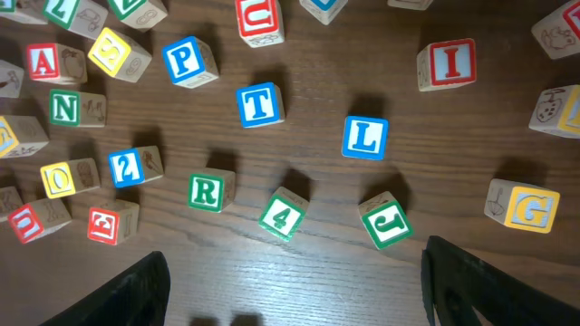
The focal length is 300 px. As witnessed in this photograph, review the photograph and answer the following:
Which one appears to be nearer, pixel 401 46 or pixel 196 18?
pixel 401 46

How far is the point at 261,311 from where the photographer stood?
27.8cm

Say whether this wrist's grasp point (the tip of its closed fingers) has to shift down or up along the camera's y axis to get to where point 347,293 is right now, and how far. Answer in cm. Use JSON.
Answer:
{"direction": "down", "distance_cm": 8.4}

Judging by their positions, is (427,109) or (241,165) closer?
(427,109)

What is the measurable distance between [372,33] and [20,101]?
0.343 meters

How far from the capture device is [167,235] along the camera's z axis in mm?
284

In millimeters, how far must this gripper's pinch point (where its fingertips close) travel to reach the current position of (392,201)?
147

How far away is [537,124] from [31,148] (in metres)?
0.438

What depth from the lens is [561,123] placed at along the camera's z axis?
0.195m

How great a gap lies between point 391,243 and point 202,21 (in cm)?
24.1

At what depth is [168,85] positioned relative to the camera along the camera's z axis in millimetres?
266

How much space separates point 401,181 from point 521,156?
3.63 inches

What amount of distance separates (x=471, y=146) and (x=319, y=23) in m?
0.158

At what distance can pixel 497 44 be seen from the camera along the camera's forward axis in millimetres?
222

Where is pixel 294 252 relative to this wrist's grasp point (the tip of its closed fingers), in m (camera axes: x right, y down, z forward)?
(0.007, 0.047, 0.171)

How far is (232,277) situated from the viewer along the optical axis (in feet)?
0.913

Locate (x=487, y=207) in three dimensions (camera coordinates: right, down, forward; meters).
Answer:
(0.160, 0.037, 0.233)

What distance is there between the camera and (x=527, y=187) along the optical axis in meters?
0.203

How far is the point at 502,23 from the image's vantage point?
220 millimetres

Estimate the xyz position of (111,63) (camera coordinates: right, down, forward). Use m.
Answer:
(-0.144, -0.080, 0.240)

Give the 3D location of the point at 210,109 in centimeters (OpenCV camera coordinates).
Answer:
(-6.8, -4.7, 26.2)

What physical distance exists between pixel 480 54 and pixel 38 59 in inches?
14.31

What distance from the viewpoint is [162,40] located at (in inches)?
10.31

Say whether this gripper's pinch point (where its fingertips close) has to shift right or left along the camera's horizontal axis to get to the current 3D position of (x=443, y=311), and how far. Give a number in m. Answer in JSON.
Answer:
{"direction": "right", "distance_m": 0.045}
